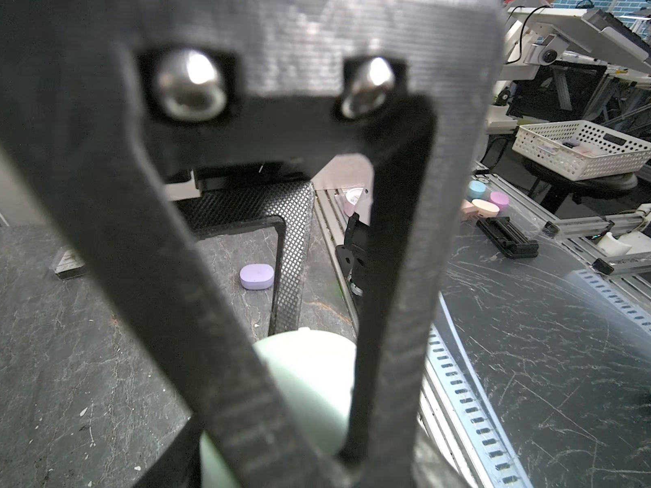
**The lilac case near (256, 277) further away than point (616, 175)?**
no

